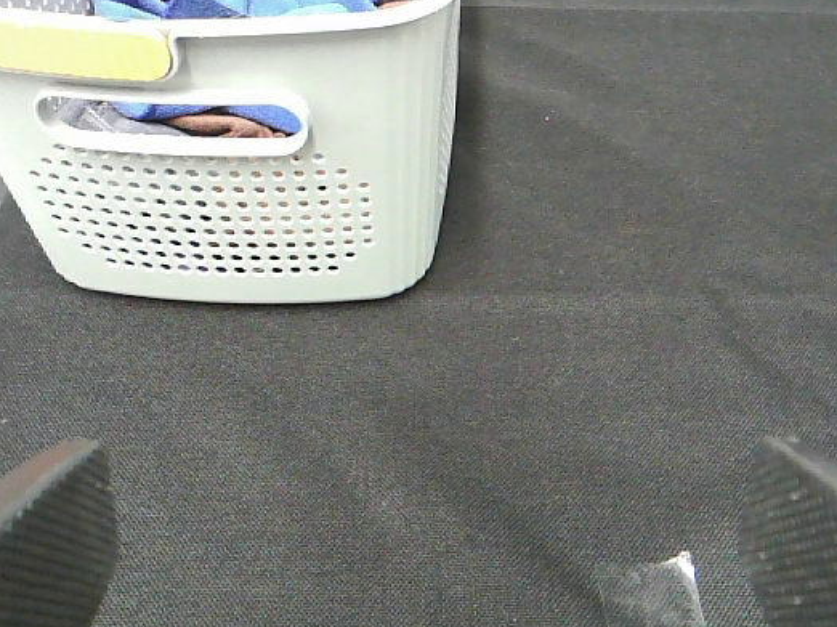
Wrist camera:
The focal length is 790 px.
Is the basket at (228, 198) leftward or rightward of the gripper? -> Left
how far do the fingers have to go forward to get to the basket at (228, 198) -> Approximately 283 mm
